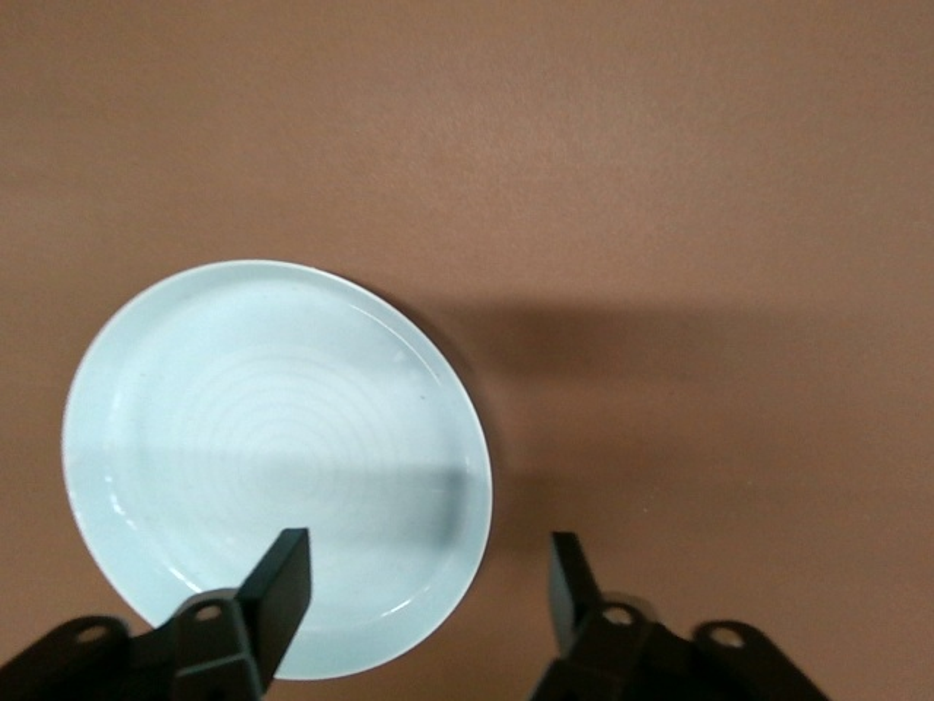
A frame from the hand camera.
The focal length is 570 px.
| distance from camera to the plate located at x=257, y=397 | 241 mm |
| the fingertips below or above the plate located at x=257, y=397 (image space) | Below |
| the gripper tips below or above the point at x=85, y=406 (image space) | Below |
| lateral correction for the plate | Left |
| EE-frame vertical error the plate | 31 mm up |
